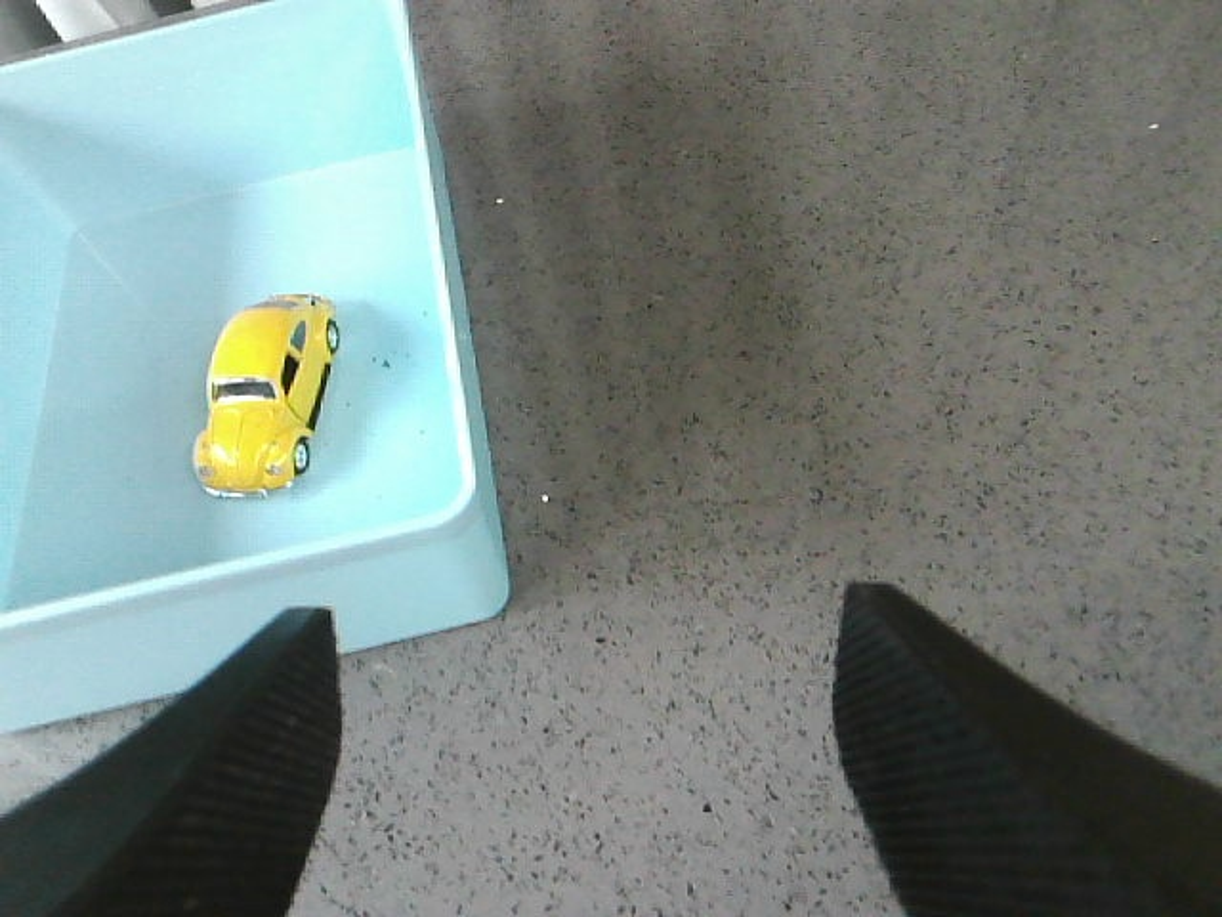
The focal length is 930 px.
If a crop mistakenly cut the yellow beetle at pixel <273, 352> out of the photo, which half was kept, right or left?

right

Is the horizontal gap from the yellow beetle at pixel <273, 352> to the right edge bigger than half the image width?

yes

